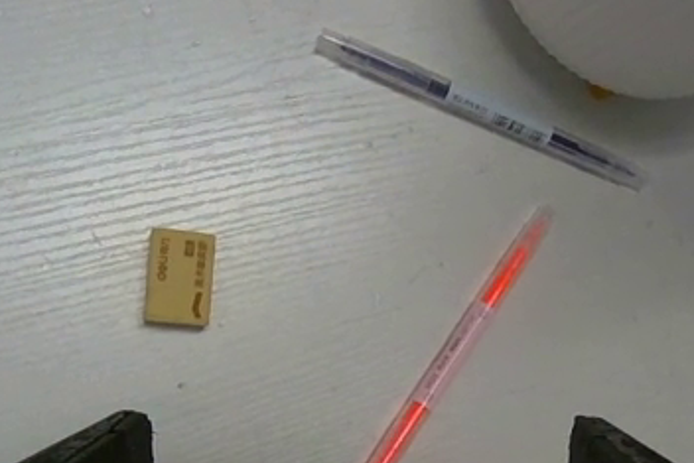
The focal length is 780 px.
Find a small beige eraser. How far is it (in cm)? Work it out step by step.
Location: (182, 255)
Edge pixels: (176, 323), (183, 231)
Size in pixels = sqrt((183 - 176)^2 + (323 - 231)^2) = 92 px
Real size ≈ 3.2 cm
Depth = focal length * real size / size in pixels = 780 * 3.2 / 92 = 27.1 cm
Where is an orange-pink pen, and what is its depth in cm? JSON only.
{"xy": [391, 446], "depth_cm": 30.3}
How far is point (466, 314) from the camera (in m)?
0.315
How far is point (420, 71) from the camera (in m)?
0.304
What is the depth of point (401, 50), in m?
0.307
